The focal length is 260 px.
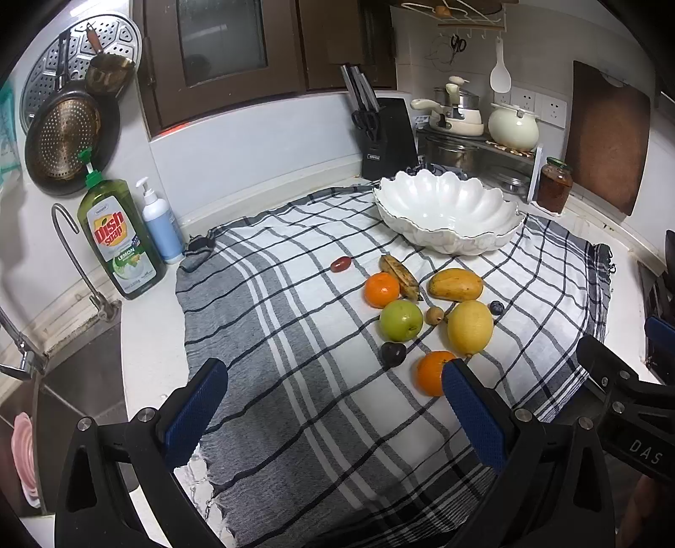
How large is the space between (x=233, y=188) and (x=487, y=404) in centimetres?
60.4

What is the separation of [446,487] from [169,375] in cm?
34.5

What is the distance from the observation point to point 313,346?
0.978ft

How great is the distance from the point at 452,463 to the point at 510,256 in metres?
0.362

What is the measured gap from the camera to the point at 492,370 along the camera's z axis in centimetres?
24.6

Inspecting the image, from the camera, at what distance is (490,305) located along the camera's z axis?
303mm

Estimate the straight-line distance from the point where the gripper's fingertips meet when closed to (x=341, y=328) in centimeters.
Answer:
18.5

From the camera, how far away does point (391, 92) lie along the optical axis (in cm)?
65.3

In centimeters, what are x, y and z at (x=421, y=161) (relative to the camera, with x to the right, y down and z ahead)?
(28.0, -40.2, 73.3)

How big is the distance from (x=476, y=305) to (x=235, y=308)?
12.39 inches

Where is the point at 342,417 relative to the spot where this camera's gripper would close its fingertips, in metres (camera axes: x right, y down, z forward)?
(0.008, 0.094, 0.101)

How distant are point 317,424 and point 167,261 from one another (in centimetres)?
44.5

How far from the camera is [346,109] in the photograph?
1.893 ft

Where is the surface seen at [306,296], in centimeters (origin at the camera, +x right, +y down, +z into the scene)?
(-3.9, 1.5, 36.0)

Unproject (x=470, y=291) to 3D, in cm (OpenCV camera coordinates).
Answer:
(17.6, 0.7, 30.2)

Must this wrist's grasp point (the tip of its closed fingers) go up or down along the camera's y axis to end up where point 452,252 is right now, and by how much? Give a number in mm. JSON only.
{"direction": "up", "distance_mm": 87}

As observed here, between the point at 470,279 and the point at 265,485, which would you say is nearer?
the point at 265,485

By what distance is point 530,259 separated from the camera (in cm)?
37.6

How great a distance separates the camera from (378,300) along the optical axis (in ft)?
1.037

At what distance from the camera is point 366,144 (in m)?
0.617

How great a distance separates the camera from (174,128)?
392mm

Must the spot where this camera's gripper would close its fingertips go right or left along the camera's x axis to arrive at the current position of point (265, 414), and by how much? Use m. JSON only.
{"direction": "left", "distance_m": 0.070}

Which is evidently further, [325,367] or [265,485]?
[325,367]

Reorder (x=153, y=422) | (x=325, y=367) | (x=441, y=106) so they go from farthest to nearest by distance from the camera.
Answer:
1. (x=441, y=106)
2. (x=325, y=367)
3. (x=153, y=422)

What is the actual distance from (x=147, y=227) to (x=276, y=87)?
422mm

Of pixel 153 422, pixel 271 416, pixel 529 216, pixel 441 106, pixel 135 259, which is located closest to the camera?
pixel 153 422
